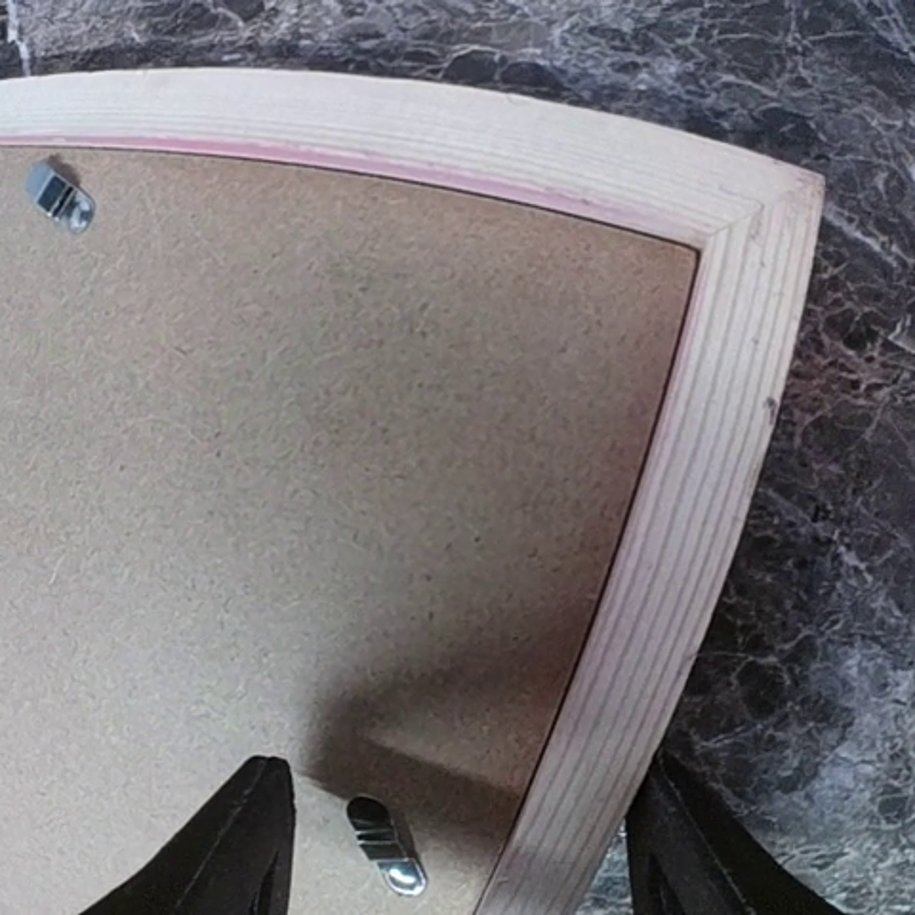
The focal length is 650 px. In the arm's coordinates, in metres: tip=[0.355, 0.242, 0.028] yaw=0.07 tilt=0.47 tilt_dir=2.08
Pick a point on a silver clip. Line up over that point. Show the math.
Silver clip: pixel (380, 837)
Going straight down, the gripper lands at: (475, 754)
Offset right in the picture ≈ -0.017 m
Offset up in the picture ≈ -0.018 m
Picture right, in the arm's axes = (cos(yaw), sin(yaw)) = (cos(0.07), sin(0.07)) = (0.998, 0.070)
Picture up, in the arm's axes = (-sin(yaw), cos(yaw)) = (-0.070, 0.998)
Move = offset right × picture right + offset up × picture up = -0.017 × (0.998, 0.070) + (-0.018) × (-0.070, 0.998) = (-0.016, -0.019) m
Target = tip + move = (0.355, 0.242) + (-0.016, -0.019) = (0.339, 0.223) m
Distance to move = √((-0.016)² + (-0.019)²) = 0.025 m
Lined up to begin with (within 0.02 m)? 0.025 ≥ 0.02, so no
